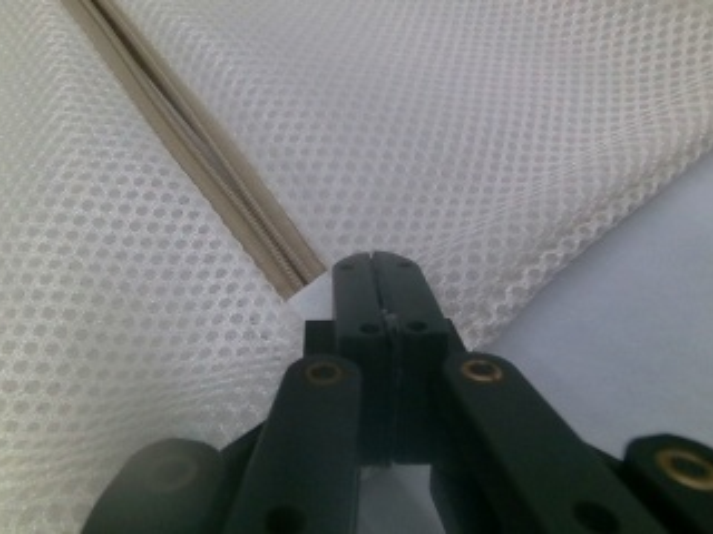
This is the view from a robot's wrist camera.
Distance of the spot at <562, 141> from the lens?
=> It's 12.6 cm away.
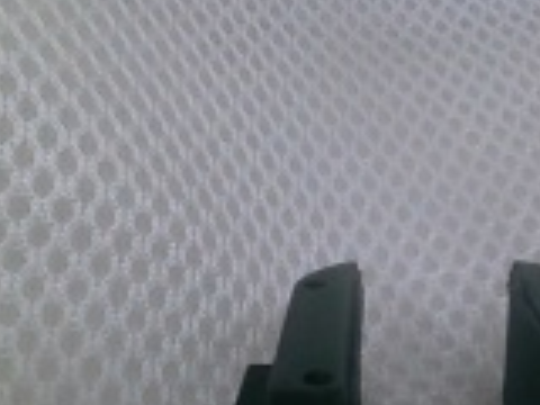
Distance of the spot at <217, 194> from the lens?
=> It's 12.3 cm away.
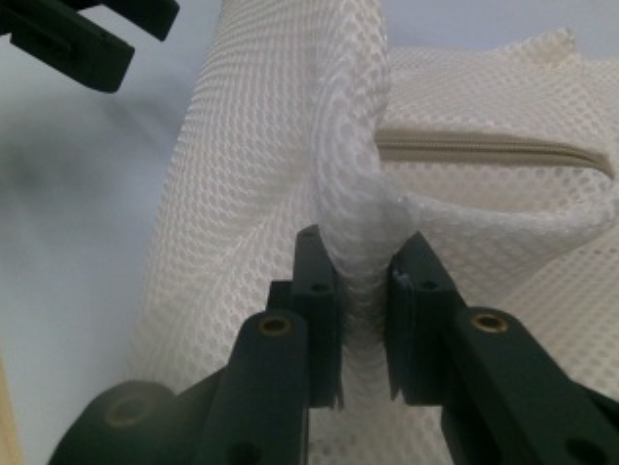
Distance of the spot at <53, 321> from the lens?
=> It's 19.1 cm away.
